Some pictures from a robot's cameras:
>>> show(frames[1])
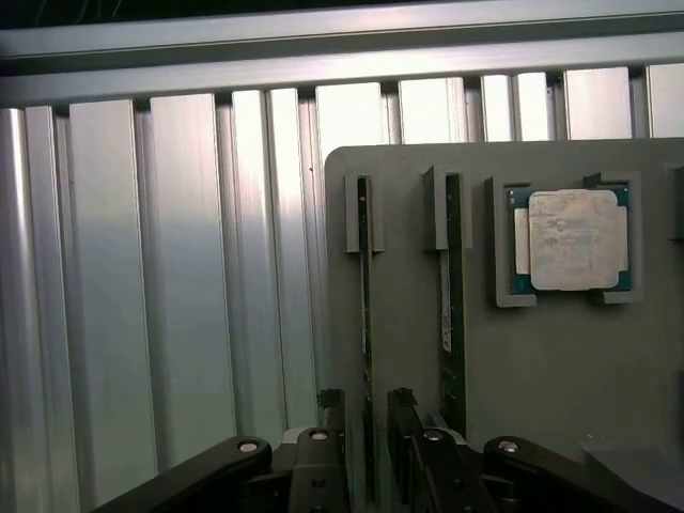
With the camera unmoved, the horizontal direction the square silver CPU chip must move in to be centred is left.
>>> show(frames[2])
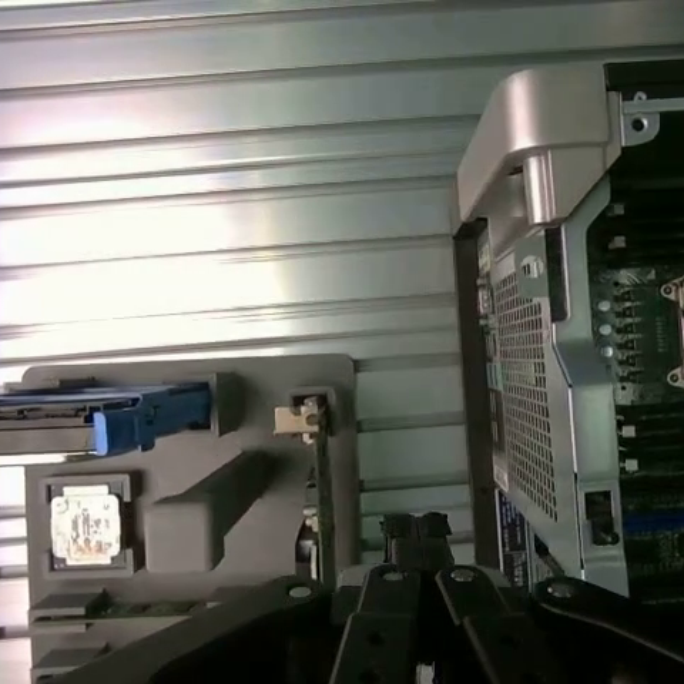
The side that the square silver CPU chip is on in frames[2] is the left.
